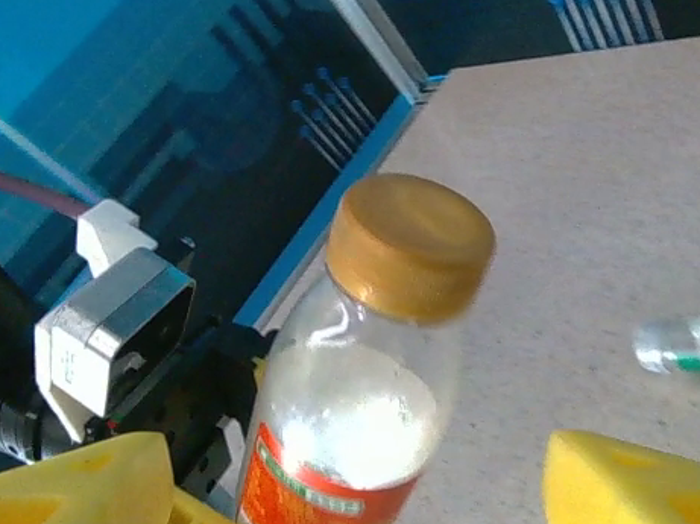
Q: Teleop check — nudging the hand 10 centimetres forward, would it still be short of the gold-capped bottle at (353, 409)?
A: Nope
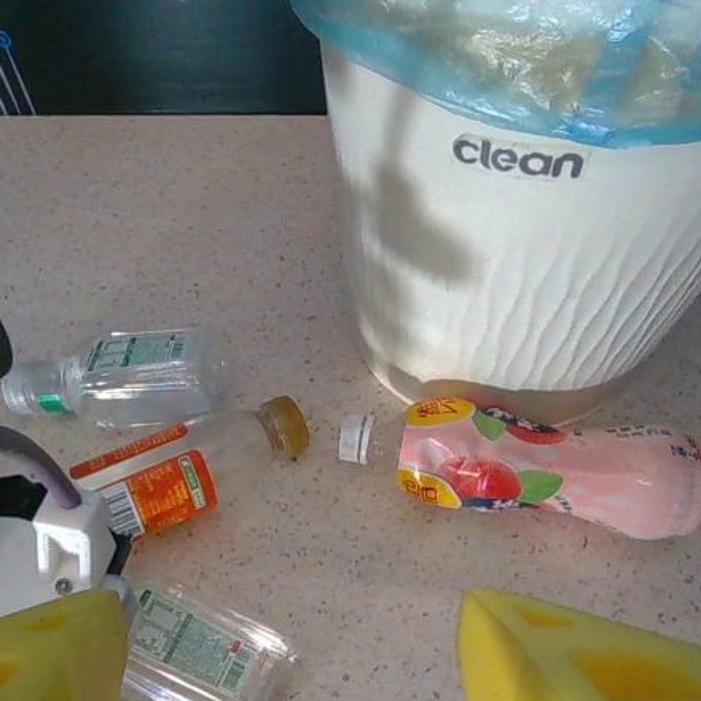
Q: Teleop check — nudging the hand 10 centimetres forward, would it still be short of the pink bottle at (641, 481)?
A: Yep
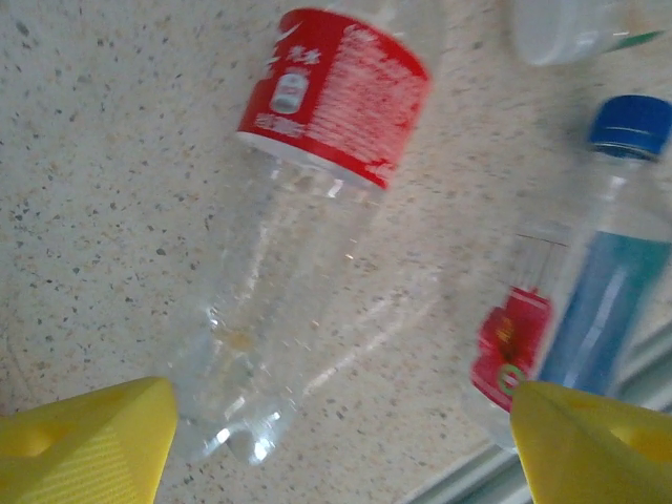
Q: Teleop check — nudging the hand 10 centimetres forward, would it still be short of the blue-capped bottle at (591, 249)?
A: Nope
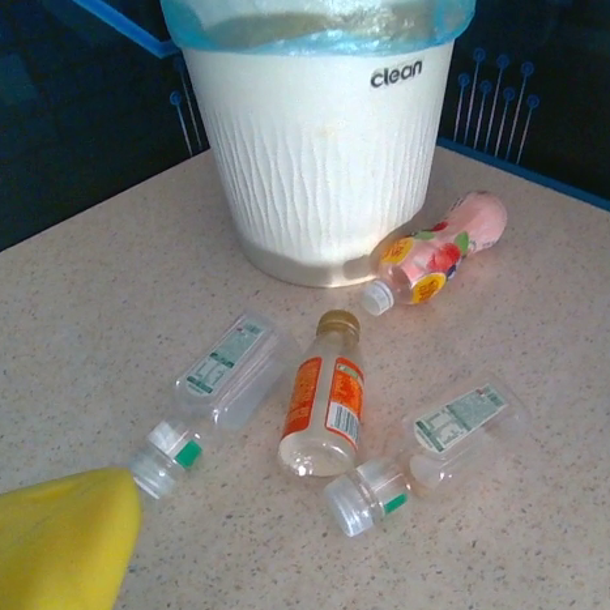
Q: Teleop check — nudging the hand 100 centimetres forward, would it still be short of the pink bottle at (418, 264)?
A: Nope
